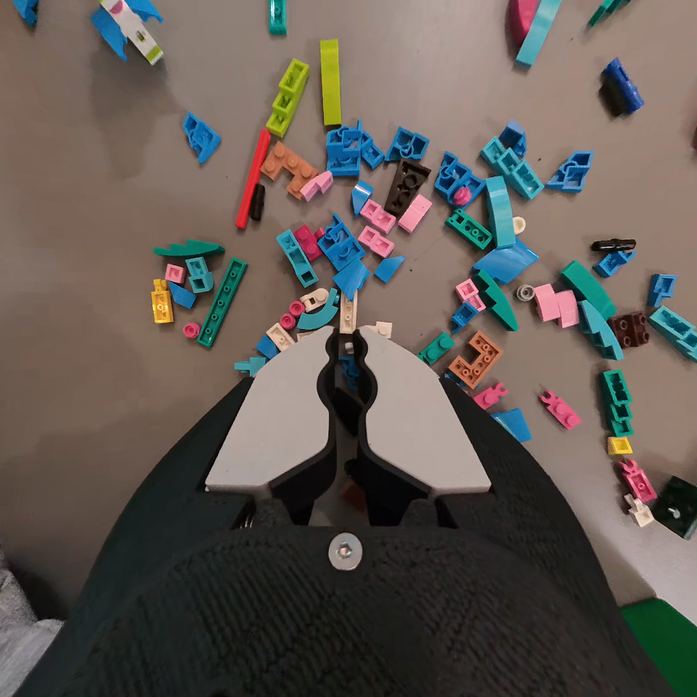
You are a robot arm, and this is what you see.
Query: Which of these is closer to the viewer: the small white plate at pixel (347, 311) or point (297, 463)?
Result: Point (297, 463).
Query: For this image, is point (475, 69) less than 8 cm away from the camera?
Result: Nope.
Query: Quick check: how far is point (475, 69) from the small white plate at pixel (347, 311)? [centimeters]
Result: Approximately 13 cm.
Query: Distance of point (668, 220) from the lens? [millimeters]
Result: Approximately 137 mm.
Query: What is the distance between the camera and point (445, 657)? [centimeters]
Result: Approximately 4 cm.
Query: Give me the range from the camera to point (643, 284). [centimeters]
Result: Approximately 14 cm.
